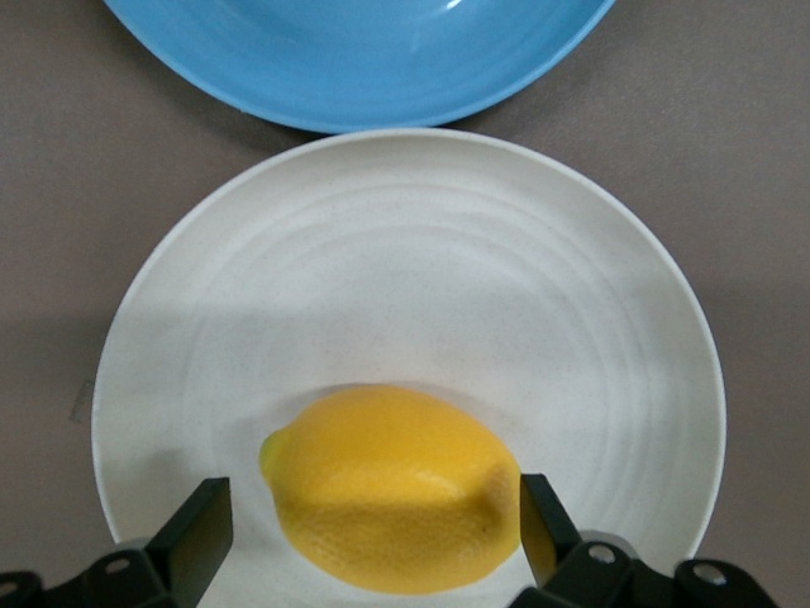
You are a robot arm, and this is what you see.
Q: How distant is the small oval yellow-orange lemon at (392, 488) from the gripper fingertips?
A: About 1.1 inches straight-line.
